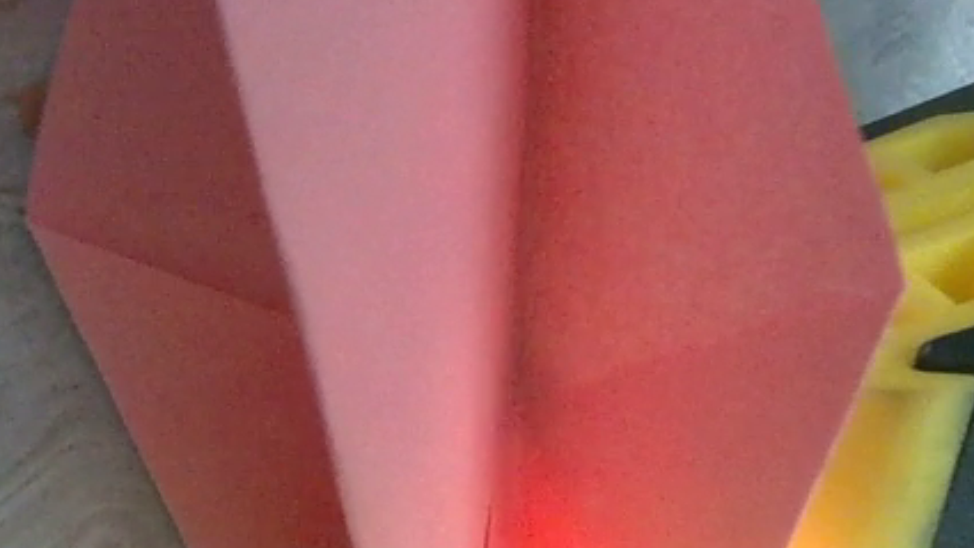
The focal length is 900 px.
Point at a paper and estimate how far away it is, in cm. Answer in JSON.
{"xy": [418, 262], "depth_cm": 6.1}
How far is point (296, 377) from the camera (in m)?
0.07
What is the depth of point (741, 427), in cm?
6.9
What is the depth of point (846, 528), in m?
0.08
